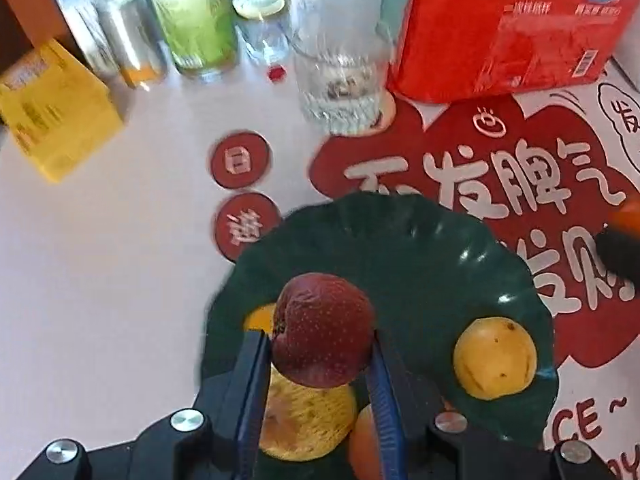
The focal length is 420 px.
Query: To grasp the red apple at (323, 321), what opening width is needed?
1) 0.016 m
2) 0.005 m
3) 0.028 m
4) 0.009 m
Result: 3
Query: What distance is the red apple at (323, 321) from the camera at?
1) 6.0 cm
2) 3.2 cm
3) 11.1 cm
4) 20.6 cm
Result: 3
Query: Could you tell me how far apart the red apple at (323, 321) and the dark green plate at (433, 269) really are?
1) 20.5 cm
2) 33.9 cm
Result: 1
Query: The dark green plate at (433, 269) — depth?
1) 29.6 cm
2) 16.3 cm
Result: 1
